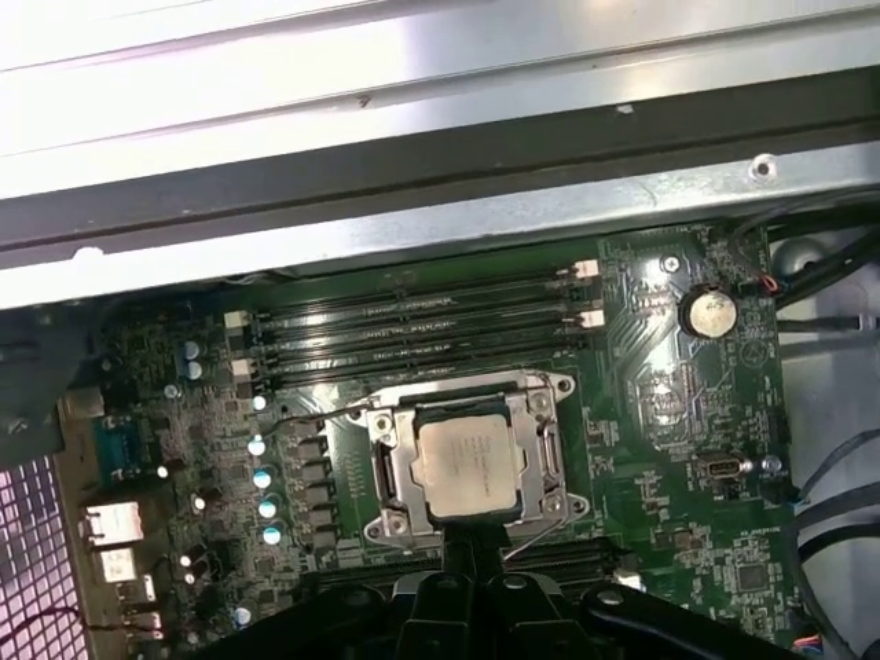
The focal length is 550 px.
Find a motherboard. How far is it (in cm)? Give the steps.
Pixel: (579, 391)
Endpoints: (101, 466), (785, 432)
Apparent size = √((785 - 101)² + (466 - 432)²) = 685 px
Real size ≈ 30.7 cm
Depth = focal length × real size / apparent size = 550 × 30.7 / 685 = 24.6 cm
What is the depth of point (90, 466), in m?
0.236
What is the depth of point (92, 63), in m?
0.264
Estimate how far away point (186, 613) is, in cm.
25.4
